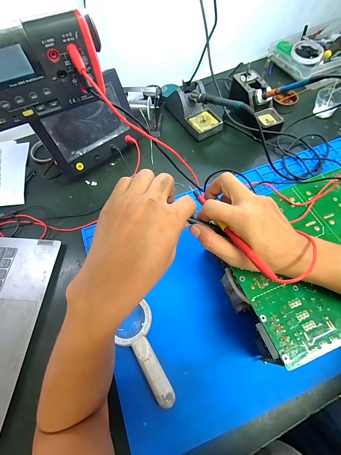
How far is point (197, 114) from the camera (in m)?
0.539
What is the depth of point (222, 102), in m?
0.475
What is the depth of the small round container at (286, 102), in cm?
59.8
